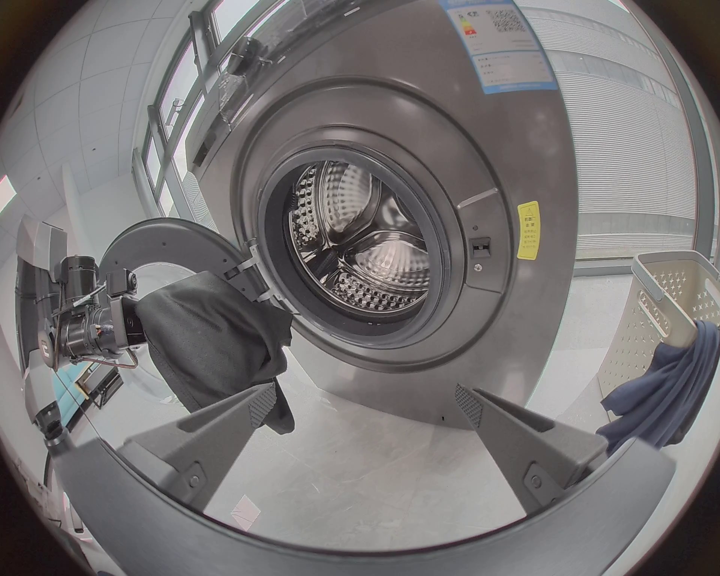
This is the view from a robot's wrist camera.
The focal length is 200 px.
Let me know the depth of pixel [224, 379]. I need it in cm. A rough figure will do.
15
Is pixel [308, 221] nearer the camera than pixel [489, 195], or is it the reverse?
pixel [489, 195]
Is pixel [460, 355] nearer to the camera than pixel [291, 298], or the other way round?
pixel [460, 355]
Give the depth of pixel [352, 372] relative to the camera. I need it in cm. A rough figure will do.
43
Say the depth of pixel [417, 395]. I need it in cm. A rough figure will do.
37
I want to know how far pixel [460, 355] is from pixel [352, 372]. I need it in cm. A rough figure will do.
26
